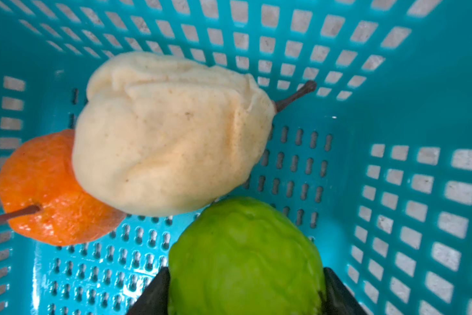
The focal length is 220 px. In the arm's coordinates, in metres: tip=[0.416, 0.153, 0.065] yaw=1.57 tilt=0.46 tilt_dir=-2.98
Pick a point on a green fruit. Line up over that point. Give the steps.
Green fruit: at (245, 260)
Spot straight below the gripper: (247, 278)
Gap right in the image ≈ 0.001 m
Gap up in the image ≈ 0.018 m
Image right, in the arm's axes = (cos(yaw), sin(yaw)) = (cos(1.57), sin(1.57)) = (0.001, 1.000)
Image up, in the arm's axes = (-sin(yaw), cos(yaw)) = (-1.000, 0.001)
Move = gap right * image right + gap up * image up = 0.001 * (0.001, 1.000) + 0.018 * (-1.000, 0.001) = (-0.018, 0.001) m
Goal = tip + move = (0.416, 0.153) + (-0.018, 0.001) = (0.398, 0.154) m
Distance to move = sqrt((-0.018)^2 + 0.001^2) = 0.018 m
Lined up to begin with (within 0.02 m)? 0.018 < 0.02, so yes
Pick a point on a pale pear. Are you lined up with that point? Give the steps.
Pale pear: at (168, 135)
Spot straight below the gripper: (247, 278)
Gap right in the image ≈ -0.026 m
Gap up in the image ≈ 0.056 m
Image right, in the arm's axes = (cos(yaw), sin(yaw)) = (cos(1.57), sin(1.57)) = (0.001, 1.000)
Image up, in the arm's axes = (-sin(yaw), cos(yaw)) = (-1.000, 0.001)
Move = gap right * image right + gap up * image up = -0.026 * (0.001, 1.000) + 0.056 * (-1.000, 0.001) = (-0.056, -0.026) m
Goal = tip + move = (0.416, 0.153) + (-0.056, -0.026) = (0.360, 0.127) m
Distance to move = sqrt((-0.056)^2 + (-0.026)^2) = 0.062 m
Lined up (within 0.02 m)? 0.062 >= 0.02, so no
